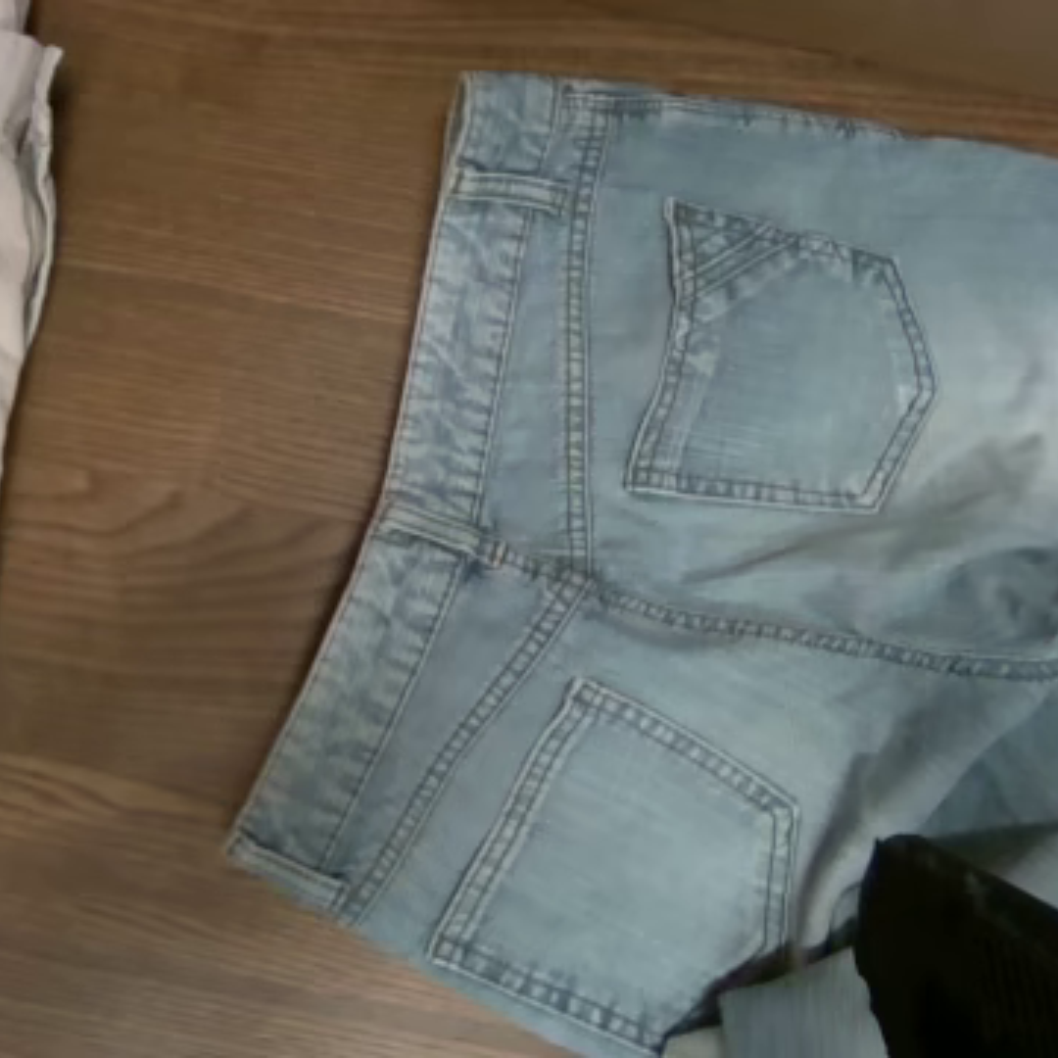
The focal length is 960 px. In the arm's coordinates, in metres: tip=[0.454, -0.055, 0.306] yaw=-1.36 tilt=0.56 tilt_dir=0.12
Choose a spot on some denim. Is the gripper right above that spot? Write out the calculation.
Denim: pixel (874, 395)
Going straight down, the gripper lands at: (368, 685)
Error right in the picture ≈ 0.215 m
Error up in the picture ≈ 0.125 m
Picture right, in the arm's axes = (cos(yaw), sin(yaw)) = (cos(-1.36), sin(-1.36)) = (0.209, -0.978)
Picture up, in the arm's axes = (-sin(yaw), cos(yaw)) = (0.978, 0.209)
Move = error right * picture right + error up * picture up = 0.215 * (0.209, -0.978) + 0.125 * (0.978, 0.209) = (0.167, -0.184) m
Target = tip + move = (0.454, -0.055) + (0.167, -0.184) = (0.621, -0.239) m
Distance to move = sqrt(0.167^2 + (-0.184)^2) = 0.248 m
Lined up (within 0.02 m)? 0.248 >= 0.02, so no
